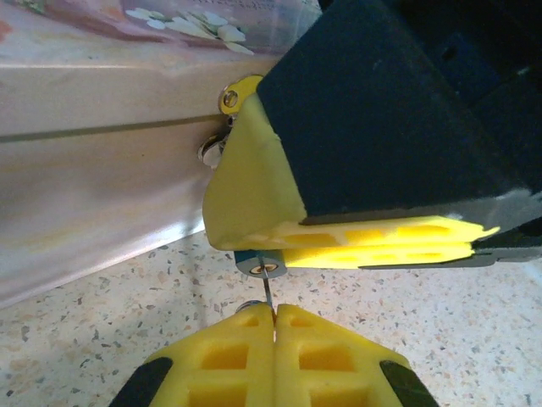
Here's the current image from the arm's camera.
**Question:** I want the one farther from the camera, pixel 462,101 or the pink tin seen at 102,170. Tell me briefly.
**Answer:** It would be the pink tin seen at 102,170.

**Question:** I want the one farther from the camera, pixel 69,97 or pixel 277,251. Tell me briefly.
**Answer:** Pixel 277,251 is the more distant one.

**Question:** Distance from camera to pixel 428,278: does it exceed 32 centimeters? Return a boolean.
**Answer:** False

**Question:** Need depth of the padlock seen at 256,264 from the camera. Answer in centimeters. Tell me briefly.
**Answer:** Roughly 9.3 centimeters from the viewpoint.

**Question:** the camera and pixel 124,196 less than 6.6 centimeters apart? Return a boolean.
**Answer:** False

